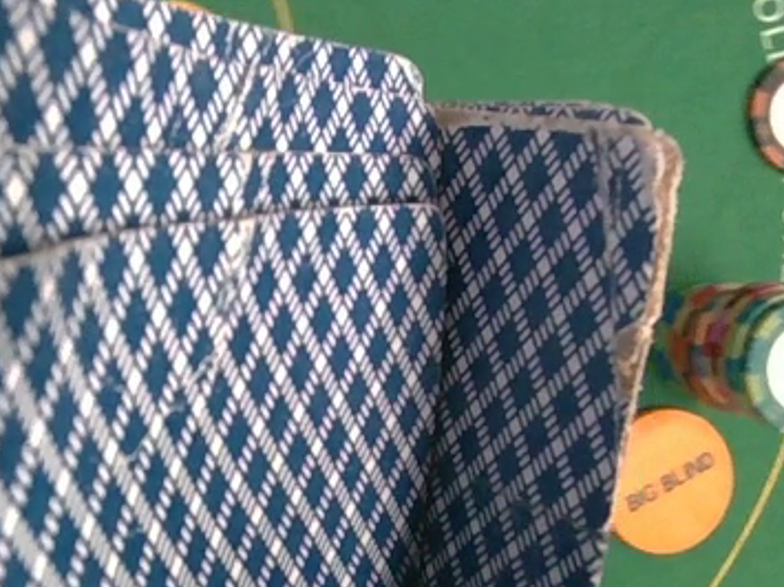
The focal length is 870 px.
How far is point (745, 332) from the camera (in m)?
0.245
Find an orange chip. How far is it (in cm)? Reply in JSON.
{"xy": [679, 471], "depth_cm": 28.6}
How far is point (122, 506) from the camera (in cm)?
5.0
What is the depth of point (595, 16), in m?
0.279
